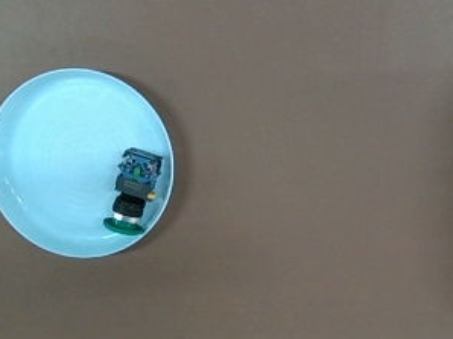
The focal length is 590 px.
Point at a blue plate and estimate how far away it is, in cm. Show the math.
Location: (63, 131)
Edges: (79, 69), (79, 257)
Span in pixels = 257 − 69 = 188 px
True span ≈ 18.5 cm
Depth = focal length × true span / span in pixels = 590 × 18.5 / 188 = 58.1 cm
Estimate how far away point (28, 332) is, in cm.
61.2
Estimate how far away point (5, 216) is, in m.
0.58
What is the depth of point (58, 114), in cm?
57.8
